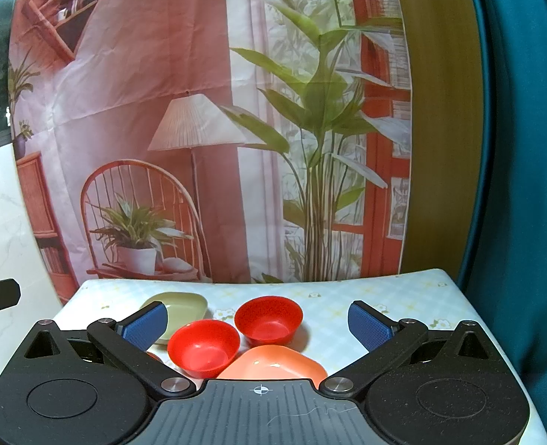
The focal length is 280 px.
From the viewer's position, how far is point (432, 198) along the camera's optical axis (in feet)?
1.948

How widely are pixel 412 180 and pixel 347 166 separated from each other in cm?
16.3

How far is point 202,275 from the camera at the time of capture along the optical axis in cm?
72.9

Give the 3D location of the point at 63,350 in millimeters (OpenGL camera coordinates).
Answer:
(-60, -36, -56)

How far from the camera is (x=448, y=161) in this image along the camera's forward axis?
55.9 cm

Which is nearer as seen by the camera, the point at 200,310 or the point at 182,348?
the point at 182,348

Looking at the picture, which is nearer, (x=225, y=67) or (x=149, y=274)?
(x=225, y=67)

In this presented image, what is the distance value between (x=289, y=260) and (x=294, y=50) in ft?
1.596

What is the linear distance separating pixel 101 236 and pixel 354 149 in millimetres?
728

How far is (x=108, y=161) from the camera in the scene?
0.627 metres

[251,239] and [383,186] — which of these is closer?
[383,186]

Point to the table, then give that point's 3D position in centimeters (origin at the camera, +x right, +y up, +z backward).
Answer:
(401,298), at (27.7, -15.9, -53.9)

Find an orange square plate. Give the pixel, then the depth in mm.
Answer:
[273,365], 389 mm

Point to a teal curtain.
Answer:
[524, 201]

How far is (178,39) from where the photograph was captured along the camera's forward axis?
50.1 centimetres

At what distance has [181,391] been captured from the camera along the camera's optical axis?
5.1cm

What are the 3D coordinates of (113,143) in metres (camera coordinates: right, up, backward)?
(-0.403, 0.206, -0.607)

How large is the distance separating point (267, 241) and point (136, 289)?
35.5 cm

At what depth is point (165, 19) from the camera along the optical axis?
481 mm

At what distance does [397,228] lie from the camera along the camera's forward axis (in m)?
0.622
